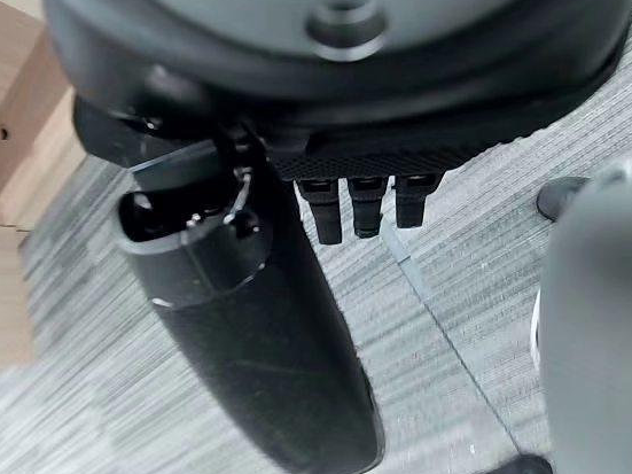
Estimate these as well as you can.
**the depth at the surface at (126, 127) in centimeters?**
5.9 centimeters

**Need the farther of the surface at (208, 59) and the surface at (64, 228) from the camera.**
the surface at (64, 228)

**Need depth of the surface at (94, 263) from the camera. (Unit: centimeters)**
101.2 centimeters

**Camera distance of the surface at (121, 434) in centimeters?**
94.7 centimeters

